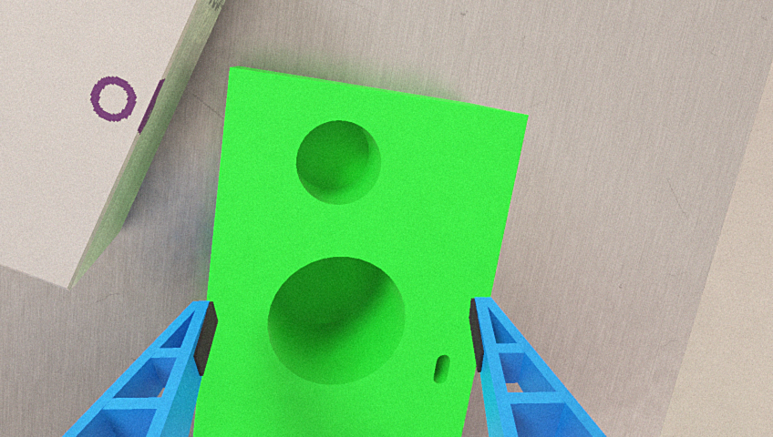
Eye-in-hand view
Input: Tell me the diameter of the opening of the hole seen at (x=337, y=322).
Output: 40mm
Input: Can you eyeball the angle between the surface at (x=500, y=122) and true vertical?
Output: 90°
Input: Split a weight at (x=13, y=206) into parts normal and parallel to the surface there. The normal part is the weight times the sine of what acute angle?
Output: 90°
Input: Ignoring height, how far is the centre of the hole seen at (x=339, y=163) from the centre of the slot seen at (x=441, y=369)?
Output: 72mm
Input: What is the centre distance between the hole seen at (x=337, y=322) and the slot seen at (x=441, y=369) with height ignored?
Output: 37mm
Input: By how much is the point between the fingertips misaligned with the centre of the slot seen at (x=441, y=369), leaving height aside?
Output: 47mm
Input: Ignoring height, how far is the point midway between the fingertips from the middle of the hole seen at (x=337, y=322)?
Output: 15mm
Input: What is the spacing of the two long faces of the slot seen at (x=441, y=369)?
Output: 4mm
